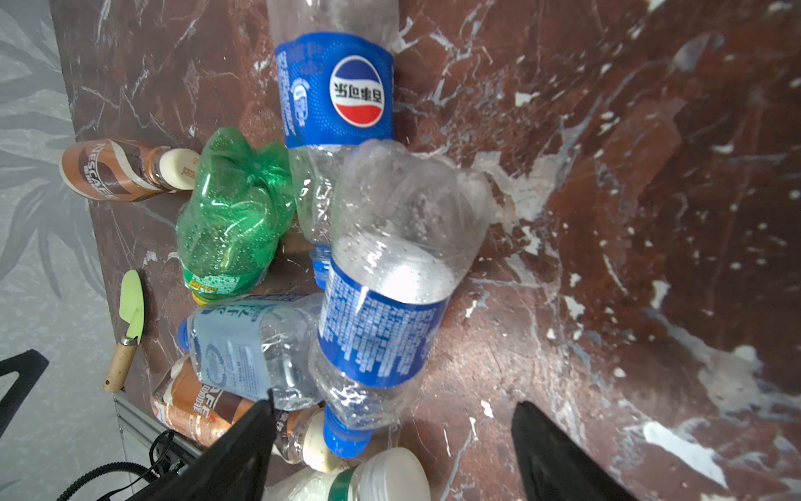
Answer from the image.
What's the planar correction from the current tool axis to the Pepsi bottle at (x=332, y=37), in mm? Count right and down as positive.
-22, -110
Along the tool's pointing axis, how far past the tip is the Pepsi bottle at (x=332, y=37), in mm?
80
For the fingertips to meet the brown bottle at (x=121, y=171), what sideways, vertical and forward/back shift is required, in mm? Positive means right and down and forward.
-238, -36, +196
